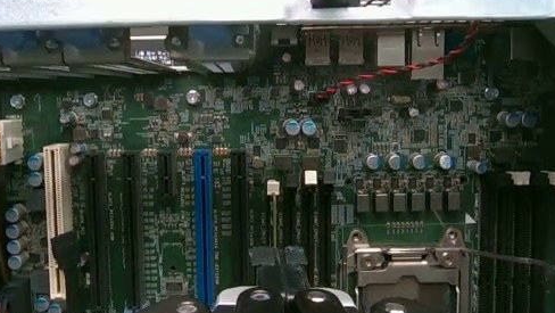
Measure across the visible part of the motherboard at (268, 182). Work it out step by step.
Real size ~ 31.3 cm
Edges: (7, 198), (545, 167)
Size in the image = sqrt((545 - 7)**2 + (198 - 167)**2) = 539 px
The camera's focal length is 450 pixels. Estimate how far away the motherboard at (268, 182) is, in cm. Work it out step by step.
Depth = focal length * real size / size in the image = 450 * 31.3 / 539 = 26.1 cm
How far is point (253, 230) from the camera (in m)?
0.260
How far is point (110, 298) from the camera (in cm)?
26.2
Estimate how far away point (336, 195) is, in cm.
26.0
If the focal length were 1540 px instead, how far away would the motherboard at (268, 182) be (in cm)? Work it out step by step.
Depth = focal length * real size / size in the image = 1540 * 31.3 / 539 = 89.4 cm
